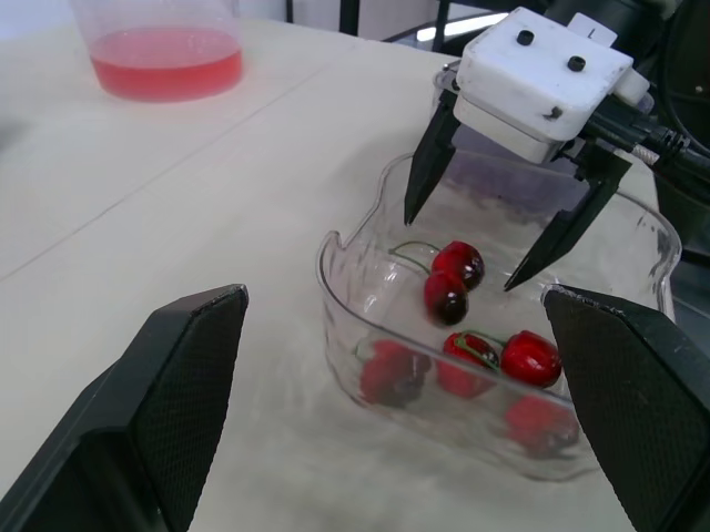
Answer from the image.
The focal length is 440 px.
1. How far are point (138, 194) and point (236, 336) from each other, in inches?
Around 11.7 inches
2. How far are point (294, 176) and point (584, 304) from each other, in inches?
Around 12.3 inches
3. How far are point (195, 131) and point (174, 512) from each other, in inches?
Around 16.4 inches
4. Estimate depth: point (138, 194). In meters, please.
Around 0.339 meters
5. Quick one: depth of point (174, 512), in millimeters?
Around 64 millimeters
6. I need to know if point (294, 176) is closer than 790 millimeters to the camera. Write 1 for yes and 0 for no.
1
